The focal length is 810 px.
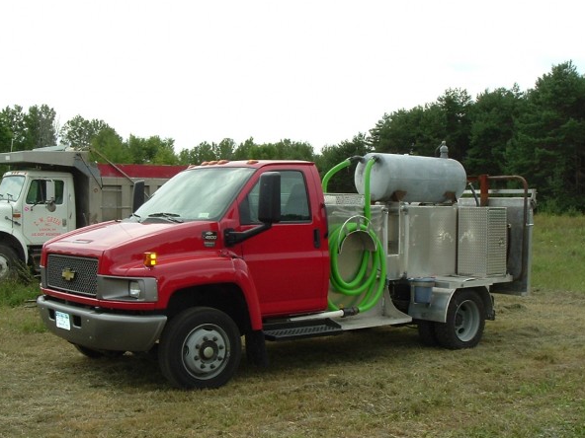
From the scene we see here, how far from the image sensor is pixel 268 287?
7.77m

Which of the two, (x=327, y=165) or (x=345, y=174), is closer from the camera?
(x=345, y=174)

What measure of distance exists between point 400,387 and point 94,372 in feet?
9.90

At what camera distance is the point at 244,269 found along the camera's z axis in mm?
7370

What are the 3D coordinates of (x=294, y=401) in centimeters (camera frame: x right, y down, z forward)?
(2, 154, 678)

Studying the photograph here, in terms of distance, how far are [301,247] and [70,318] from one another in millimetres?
2323

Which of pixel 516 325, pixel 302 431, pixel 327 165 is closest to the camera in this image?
pixel 302 431

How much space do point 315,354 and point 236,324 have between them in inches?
67.5

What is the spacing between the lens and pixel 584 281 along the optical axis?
1615cm

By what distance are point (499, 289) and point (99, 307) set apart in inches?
214

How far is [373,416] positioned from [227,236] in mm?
2160

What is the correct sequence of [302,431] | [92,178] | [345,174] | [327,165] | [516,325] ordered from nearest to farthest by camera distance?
[302,431], [516,325], [92,178], [345,174], [327,165]

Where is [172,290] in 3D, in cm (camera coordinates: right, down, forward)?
(-104, 62, 693)

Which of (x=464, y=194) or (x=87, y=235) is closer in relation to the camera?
(x=87, y=235)

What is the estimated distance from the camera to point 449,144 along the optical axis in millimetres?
52188

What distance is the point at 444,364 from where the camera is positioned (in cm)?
859

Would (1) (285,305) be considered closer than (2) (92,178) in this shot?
Yes

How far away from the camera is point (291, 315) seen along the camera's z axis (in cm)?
806

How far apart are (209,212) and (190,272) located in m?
0.81

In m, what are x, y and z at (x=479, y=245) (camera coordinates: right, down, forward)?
(2.26, 0.32, 9.78)

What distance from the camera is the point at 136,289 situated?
687 centimetres

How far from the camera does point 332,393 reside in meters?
7.12

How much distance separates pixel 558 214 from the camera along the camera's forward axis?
141ft
